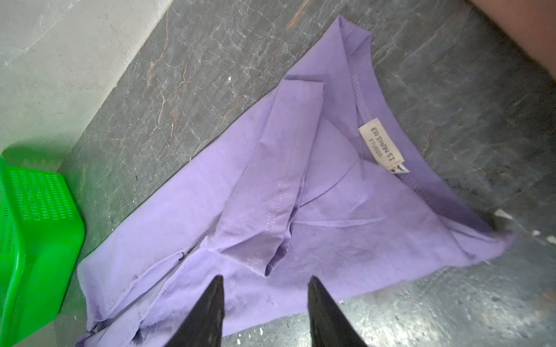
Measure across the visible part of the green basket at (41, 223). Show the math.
True span ≈ 33.7 cm
Opposite edges: (41, 171), (41, 326)
Span in the image = 326 − 171 = 155 px
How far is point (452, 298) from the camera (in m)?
0.136
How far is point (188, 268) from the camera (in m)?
0.251
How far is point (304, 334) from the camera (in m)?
0.186
